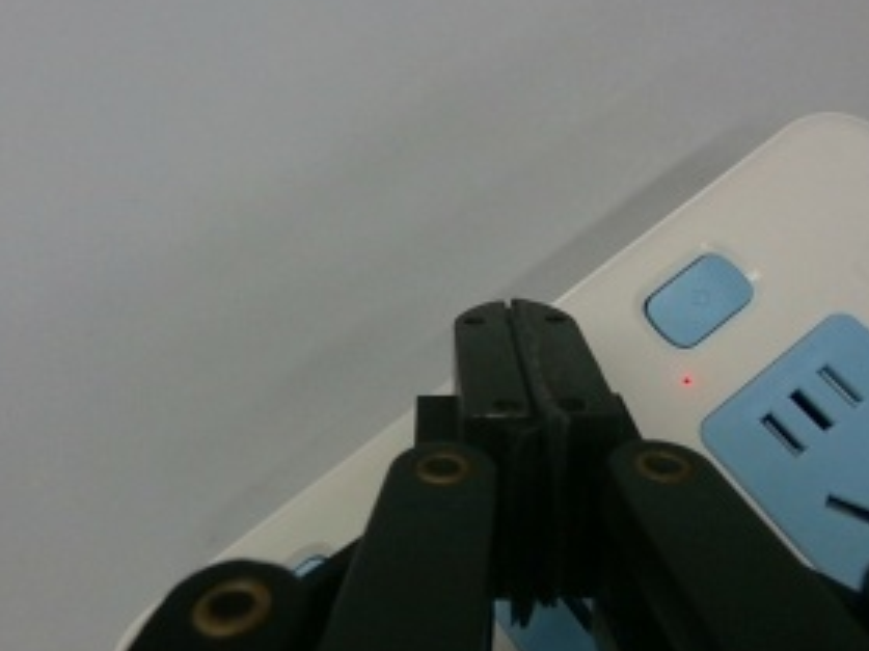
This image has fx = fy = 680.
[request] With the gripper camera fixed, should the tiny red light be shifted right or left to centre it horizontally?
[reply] left
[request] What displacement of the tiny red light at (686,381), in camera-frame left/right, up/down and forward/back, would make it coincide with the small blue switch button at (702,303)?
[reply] 4 millimetres right, 13 millimetres up and 5 millimetres forward
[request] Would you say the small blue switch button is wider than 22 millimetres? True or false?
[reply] false
